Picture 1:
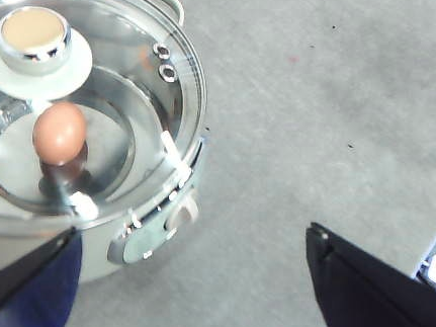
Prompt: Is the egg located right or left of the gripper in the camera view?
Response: Left

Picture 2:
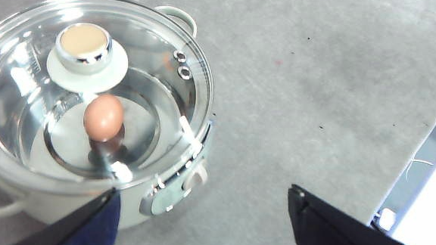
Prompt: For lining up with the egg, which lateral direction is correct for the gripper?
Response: Left

